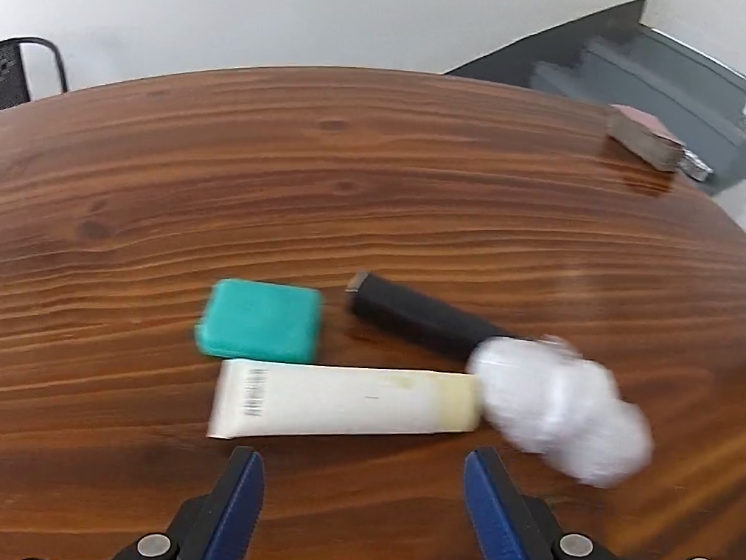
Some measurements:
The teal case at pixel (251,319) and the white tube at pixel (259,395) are 1.6 inches apart.
